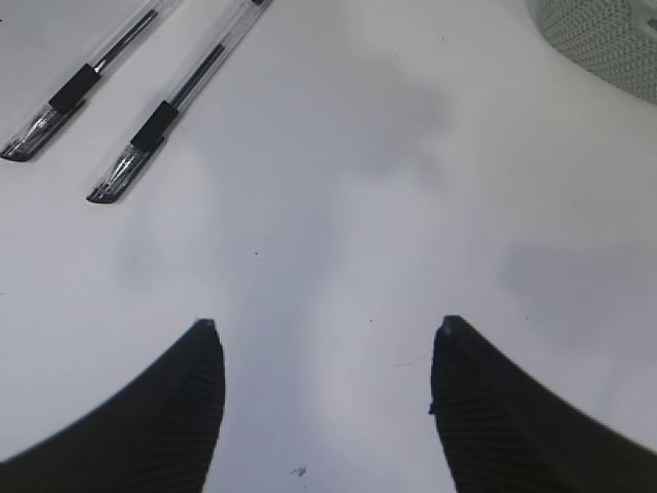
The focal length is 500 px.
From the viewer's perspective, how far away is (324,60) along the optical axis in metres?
0.287

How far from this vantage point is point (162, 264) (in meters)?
0.285

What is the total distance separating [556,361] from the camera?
29.5 centimetres

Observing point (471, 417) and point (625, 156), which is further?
point (625, 156)

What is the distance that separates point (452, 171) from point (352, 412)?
0.150 m

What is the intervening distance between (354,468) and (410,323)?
89 mm

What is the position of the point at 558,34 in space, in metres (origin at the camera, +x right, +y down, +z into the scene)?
(0.125, -0.106, 0.278)

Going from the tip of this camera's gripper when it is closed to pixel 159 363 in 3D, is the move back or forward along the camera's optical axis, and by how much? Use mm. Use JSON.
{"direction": "back", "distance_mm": 27}

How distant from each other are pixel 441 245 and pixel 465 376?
20.1cm

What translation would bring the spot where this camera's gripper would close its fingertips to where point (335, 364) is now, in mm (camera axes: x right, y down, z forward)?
(4, 53, 169)

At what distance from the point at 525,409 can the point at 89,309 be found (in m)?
0.263

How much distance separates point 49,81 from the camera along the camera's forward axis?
0.280 meters

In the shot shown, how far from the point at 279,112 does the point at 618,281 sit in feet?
0.721

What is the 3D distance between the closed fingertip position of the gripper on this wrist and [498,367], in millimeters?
43

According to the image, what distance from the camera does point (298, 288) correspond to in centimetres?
28.8

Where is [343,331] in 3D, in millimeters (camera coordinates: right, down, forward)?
(7, 60, 290)

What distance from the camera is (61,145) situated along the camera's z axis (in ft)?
0.922

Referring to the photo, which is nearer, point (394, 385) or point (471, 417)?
point (471, 417)

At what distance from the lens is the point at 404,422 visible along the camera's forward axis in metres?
0.292

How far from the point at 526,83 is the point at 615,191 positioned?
0.268 feet

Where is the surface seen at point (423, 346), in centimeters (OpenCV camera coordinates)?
(5.4, 6.9, 29.2)

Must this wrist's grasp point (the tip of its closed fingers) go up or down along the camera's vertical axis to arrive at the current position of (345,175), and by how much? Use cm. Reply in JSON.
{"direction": "up", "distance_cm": 5.6}

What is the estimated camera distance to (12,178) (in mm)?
280

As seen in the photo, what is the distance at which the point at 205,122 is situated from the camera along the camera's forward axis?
28.5 centimetres
